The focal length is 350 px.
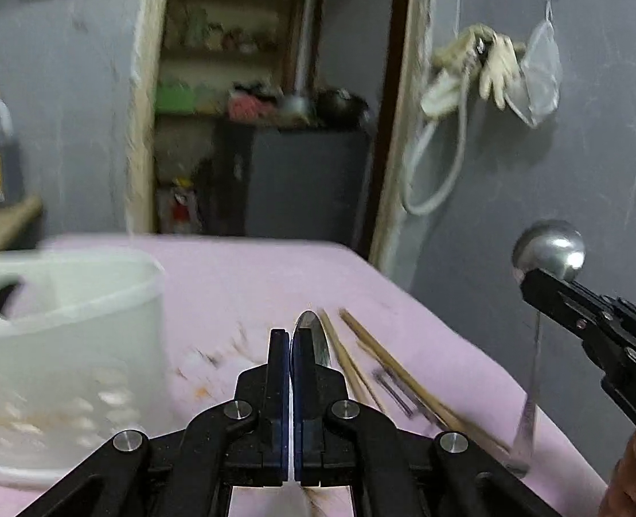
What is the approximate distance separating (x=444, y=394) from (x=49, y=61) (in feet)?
2.82

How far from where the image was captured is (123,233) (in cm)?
71.3

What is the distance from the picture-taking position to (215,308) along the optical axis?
0.35 meters

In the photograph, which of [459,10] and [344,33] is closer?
[459,10]

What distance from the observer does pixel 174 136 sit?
181.6cm

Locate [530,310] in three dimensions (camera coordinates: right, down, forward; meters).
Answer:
(0.507, 0.125, 0.723)

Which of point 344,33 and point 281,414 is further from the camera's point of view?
point 344,33

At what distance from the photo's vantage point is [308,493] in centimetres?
18.8

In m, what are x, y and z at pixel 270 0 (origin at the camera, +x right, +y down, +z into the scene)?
(-0.247, -1.528, 1.671)

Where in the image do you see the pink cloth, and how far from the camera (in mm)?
[227,275], 421 mm

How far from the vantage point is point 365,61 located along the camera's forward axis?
1.30 m

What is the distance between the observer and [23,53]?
43.6cm

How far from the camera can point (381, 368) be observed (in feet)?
1.01

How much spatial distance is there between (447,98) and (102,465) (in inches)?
36.26

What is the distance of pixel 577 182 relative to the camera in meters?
0.59

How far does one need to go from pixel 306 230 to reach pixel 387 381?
1.07 meters

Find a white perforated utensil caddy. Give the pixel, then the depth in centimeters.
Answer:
[15,350], 9.4 centimeters

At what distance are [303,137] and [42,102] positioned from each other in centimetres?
84.8

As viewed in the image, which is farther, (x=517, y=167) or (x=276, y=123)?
(x=276, y=123)

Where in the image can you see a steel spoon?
(320, 346)
